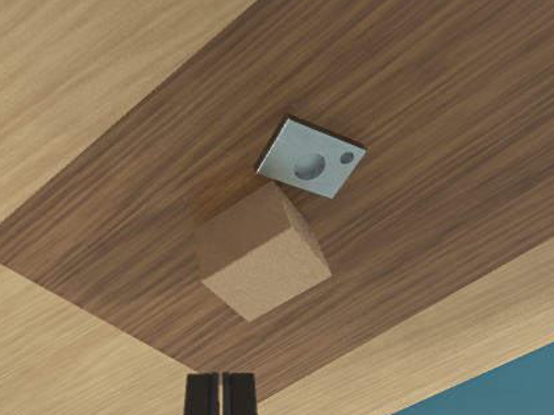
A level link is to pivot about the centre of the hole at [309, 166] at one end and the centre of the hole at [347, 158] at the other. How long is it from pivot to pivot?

2.6 cm

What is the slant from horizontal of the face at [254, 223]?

90 degrees

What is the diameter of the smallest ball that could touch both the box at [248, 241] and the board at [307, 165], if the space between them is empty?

0.4 cm

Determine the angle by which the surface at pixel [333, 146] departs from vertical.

89 degrees

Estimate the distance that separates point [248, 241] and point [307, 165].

6.9 cm

